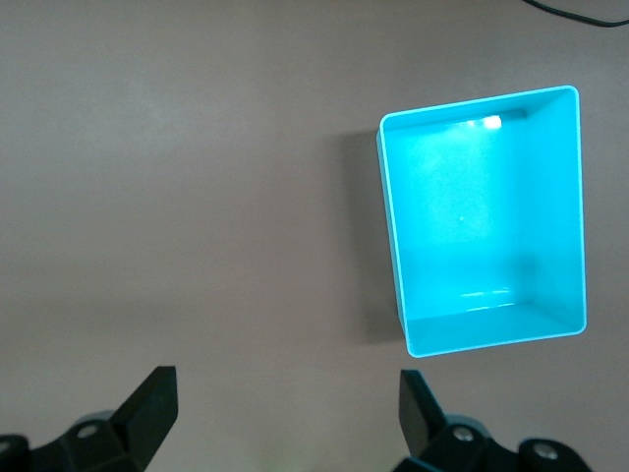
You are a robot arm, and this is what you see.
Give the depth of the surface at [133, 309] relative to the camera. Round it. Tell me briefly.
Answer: About 61 cm from the camera.
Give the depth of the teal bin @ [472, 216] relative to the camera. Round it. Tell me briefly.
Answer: About 58 cm from the camera.
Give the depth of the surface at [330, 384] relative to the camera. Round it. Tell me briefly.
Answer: About 63 cm from the camera.
